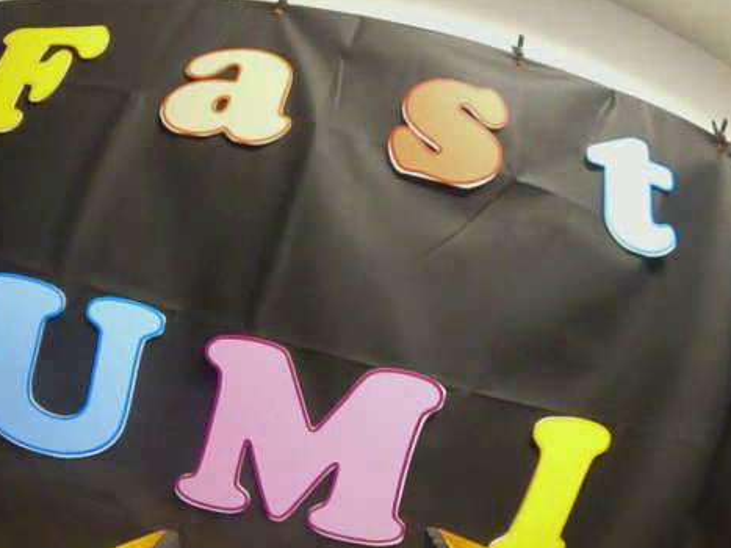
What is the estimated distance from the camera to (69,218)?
723mm

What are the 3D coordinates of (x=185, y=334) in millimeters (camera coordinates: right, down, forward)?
(-276, 103, 728)

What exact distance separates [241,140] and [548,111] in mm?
651

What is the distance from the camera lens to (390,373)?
0.742 metres

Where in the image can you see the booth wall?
(293, 263)

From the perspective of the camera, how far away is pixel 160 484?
65.6cm

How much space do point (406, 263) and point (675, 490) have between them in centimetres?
74.3

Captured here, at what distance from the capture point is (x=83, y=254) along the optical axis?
72.0cm

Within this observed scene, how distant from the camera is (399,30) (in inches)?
40.56

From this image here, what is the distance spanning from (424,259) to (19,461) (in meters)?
0.773

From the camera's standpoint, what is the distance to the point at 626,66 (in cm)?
117.4

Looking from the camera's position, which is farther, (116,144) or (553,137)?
(553,137)

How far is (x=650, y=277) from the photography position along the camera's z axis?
879 millimetres

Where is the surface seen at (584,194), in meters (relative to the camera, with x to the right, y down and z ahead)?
(0.436, -0.184, 0.916)

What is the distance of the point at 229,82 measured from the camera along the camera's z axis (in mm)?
877

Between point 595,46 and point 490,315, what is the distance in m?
1.021

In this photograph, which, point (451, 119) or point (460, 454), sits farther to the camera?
point (451, 119)

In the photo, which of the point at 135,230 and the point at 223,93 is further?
the point at 223,93
